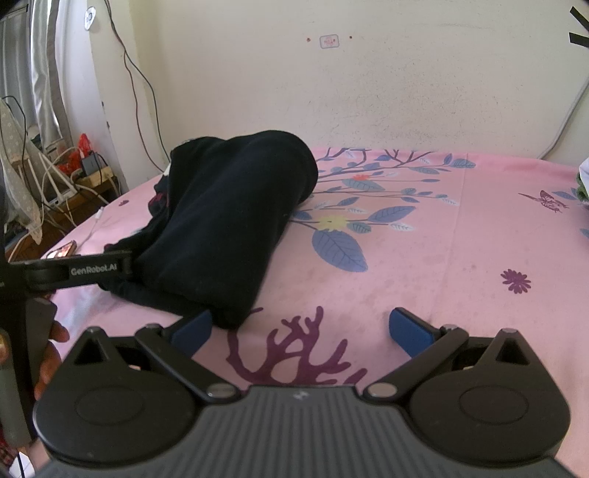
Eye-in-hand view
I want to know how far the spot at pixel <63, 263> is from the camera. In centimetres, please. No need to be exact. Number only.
13
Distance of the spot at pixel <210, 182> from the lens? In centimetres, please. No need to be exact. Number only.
26
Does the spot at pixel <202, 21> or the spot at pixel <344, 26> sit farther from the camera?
spot at pixel <202, 21>
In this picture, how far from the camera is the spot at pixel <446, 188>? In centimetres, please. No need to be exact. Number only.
30
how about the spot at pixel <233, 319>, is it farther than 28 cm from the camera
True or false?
False
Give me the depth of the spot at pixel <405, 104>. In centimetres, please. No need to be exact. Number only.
38
